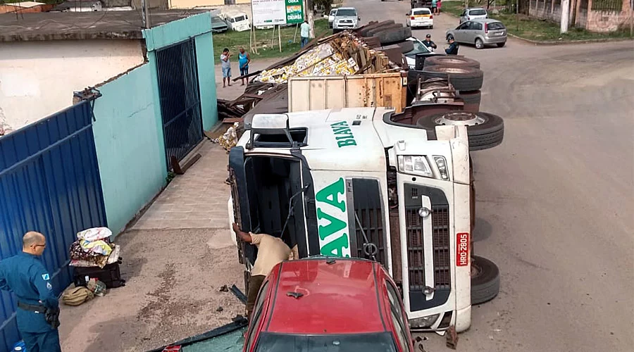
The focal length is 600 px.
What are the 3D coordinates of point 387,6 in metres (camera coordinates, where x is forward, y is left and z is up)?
(59.41, -7.00, 16.76)

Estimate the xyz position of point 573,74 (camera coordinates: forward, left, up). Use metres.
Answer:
(22.16, -9.47, 3.73)

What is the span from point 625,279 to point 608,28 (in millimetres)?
28576

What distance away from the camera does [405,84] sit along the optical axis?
32.5 ft

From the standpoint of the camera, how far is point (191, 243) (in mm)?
9594

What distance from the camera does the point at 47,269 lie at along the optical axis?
762 cm

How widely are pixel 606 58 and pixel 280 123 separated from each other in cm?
2256

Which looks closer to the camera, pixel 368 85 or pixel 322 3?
pixel 368 85

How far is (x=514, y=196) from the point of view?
36.1 ft

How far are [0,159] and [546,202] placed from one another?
8.54 metres

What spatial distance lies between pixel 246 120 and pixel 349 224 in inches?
109

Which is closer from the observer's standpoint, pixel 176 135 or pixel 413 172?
pixel 413 172

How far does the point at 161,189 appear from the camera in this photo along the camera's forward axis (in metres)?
12.4

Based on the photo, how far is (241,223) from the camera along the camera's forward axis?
270 inches

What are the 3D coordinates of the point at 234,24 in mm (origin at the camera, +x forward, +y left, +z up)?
(46656, 6376, 11794)

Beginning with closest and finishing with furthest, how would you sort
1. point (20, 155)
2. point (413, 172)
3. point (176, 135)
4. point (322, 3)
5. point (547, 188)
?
1. point (413, 172)
2. point (20, 155)
3. point (547, 188)
4. point (176, 135)
5. point (322, 3)

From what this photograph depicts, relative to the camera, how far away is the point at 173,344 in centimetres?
645

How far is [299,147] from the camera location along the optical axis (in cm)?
650

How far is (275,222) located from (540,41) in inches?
1069

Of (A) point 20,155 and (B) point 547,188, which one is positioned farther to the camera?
(B) point 547,188

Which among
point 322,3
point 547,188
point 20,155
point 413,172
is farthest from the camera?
point 322,3

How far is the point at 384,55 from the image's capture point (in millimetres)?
12688

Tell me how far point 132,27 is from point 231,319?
8.15 metres
